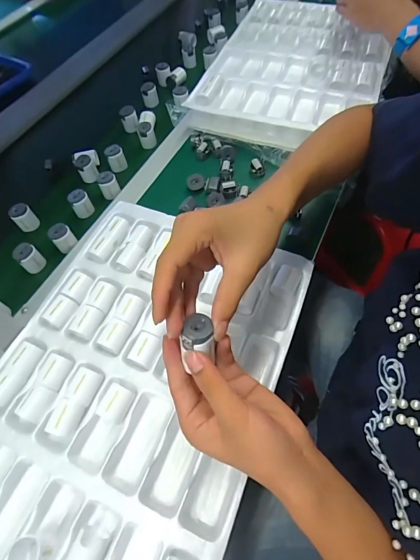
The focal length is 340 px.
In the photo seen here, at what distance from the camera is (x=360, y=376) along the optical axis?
0.40m

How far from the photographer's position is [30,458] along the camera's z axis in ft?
1.22

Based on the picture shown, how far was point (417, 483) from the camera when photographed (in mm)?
273

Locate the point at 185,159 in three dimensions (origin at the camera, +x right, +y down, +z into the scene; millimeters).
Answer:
(-44, -214, 590)

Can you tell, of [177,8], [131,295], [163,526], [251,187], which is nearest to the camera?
[163,526]

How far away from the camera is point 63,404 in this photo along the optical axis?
0.38m

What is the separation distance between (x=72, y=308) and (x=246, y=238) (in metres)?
0.28

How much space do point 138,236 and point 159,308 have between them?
0.24m

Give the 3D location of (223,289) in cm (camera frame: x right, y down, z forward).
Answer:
(1.1, 0.7, 29.2)

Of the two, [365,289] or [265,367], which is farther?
[365,289]

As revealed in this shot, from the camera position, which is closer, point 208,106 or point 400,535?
point 400,535

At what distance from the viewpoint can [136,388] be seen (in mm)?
399

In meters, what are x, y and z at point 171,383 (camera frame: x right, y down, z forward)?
(-0.034, 0.092, 0.310)

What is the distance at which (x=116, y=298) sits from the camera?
454 millimetres

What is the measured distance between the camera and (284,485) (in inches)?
10.79

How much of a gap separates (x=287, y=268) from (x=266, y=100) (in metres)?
0.34

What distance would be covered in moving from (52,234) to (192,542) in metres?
0.41

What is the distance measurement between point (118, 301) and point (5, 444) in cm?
19.2

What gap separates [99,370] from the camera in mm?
409

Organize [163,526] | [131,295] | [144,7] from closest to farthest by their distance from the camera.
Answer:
[163,526], [131,295], [144,7]

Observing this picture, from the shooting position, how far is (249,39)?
691mm

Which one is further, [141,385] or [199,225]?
[141,385]

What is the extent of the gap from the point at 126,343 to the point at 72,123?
27.08 inches
